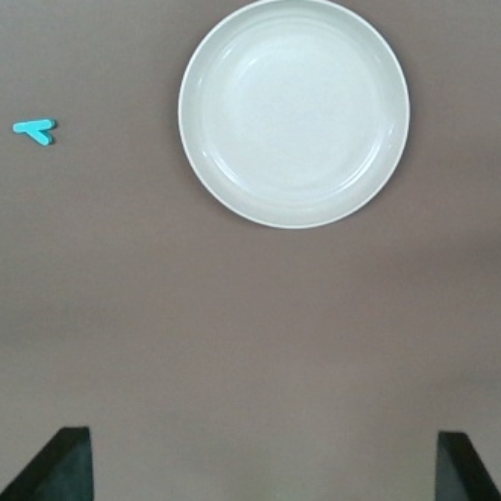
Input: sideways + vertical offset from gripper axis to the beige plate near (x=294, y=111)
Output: 0.2 centimeters right; 12.4 centimeters up
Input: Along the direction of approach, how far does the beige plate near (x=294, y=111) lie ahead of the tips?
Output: ~37.5 centimeters
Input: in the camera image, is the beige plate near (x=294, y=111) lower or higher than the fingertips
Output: higher
